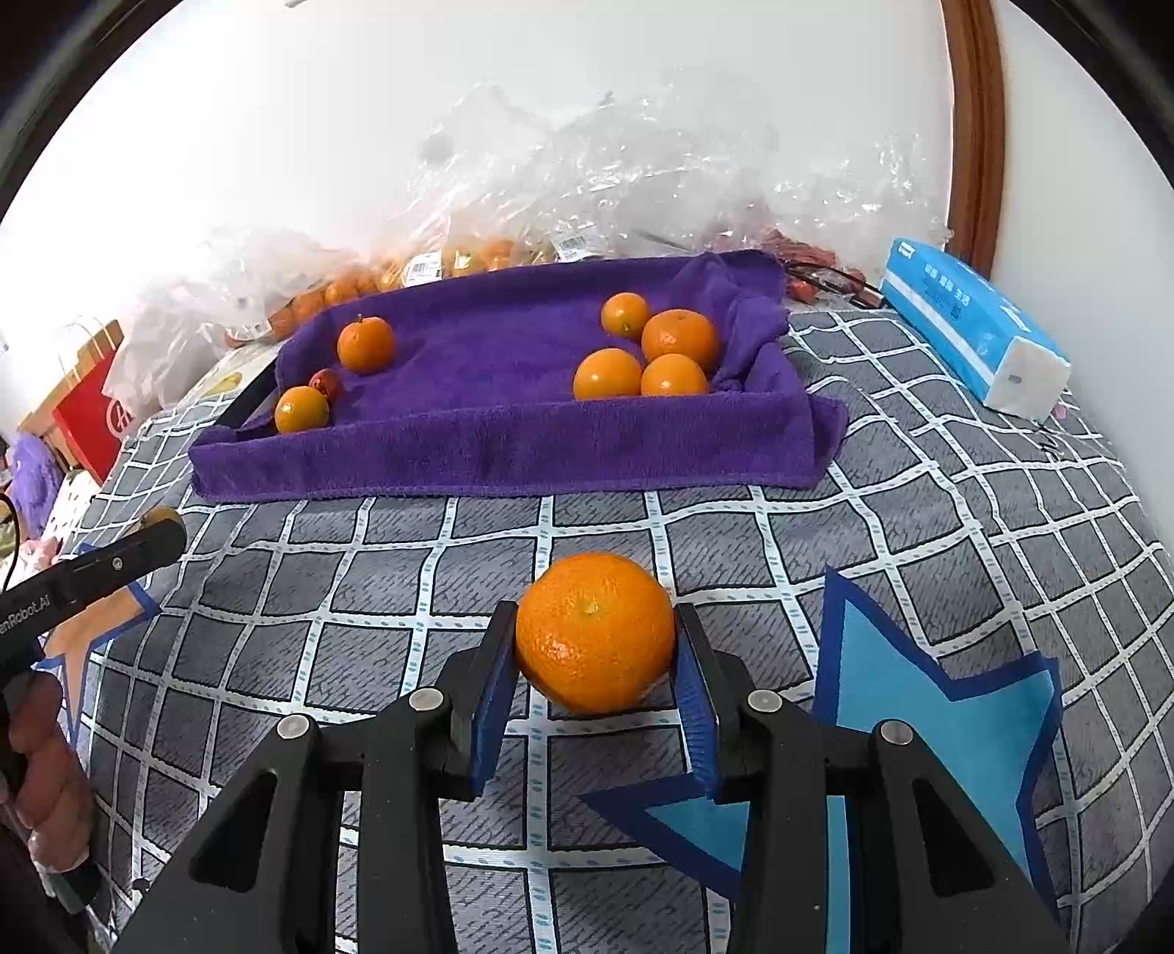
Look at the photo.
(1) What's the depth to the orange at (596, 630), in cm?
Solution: ~9.7 cm
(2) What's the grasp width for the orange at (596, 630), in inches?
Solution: ~1.5 in
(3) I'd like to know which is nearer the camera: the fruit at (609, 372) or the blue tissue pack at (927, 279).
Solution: the fruit
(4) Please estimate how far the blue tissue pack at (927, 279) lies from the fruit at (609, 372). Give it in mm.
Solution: ~255 mm
